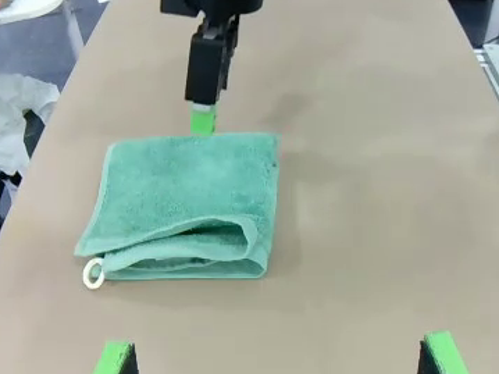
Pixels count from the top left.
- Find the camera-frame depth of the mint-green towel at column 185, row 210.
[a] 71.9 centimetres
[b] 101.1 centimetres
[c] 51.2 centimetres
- [c]
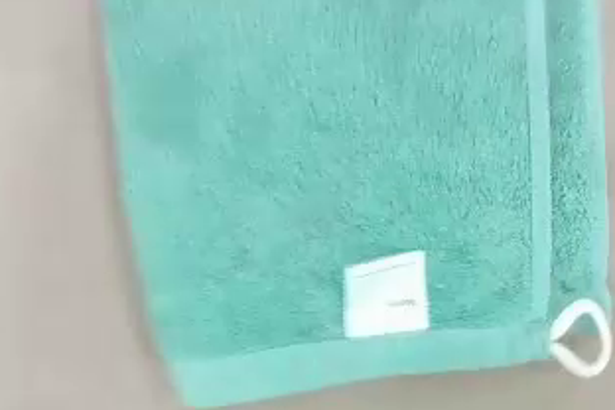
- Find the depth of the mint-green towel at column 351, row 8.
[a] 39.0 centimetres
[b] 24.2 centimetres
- [b]
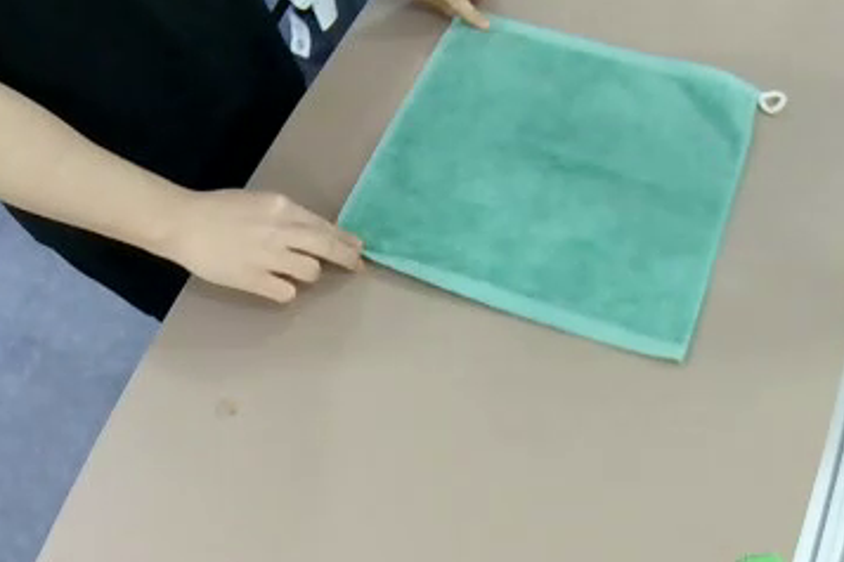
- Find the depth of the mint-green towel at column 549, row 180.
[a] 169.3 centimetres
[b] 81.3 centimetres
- [b]
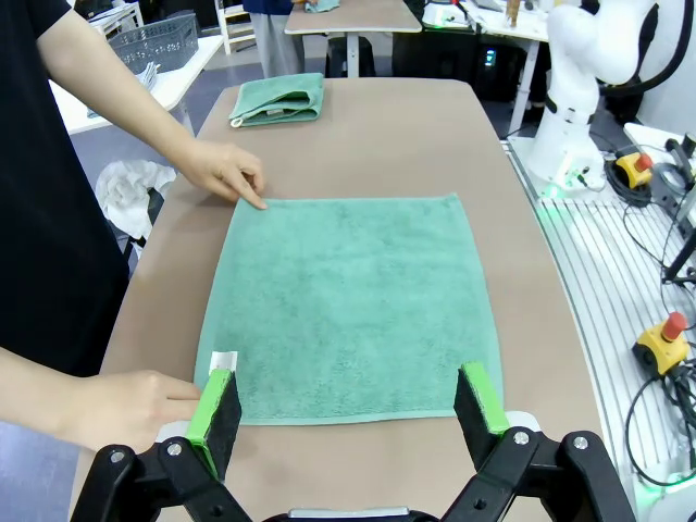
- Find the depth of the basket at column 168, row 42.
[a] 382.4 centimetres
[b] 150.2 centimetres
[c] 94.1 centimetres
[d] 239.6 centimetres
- [c]
